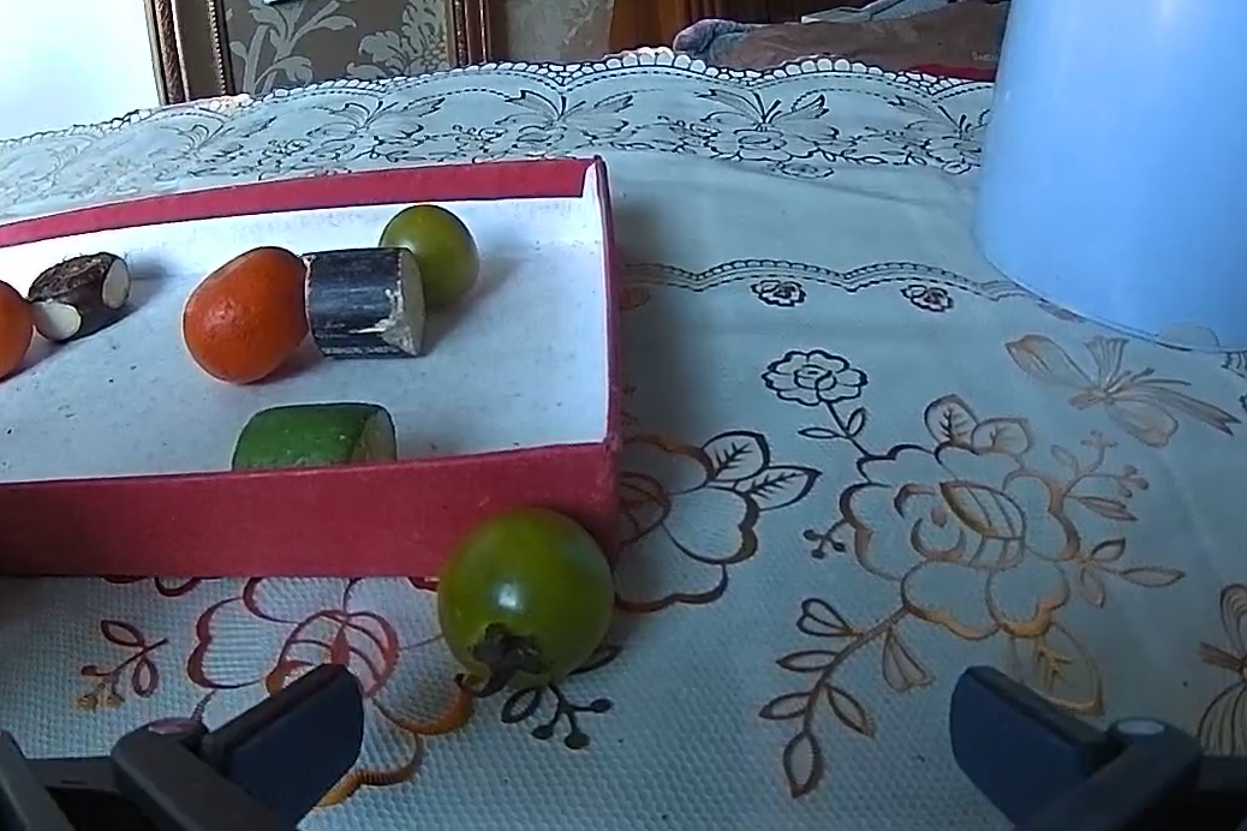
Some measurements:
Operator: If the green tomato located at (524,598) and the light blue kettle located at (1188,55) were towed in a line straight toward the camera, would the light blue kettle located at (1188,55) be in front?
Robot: no
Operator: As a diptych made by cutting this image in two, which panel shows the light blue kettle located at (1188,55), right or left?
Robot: right
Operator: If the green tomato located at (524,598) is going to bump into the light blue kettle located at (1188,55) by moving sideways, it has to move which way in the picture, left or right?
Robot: right
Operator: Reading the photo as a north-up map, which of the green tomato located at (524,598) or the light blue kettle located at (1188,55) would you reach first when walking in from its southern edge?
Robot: the green tomato
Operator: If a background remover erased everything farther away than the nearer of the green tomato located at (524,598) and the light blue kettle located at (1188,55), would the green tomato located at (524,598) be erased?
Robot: no
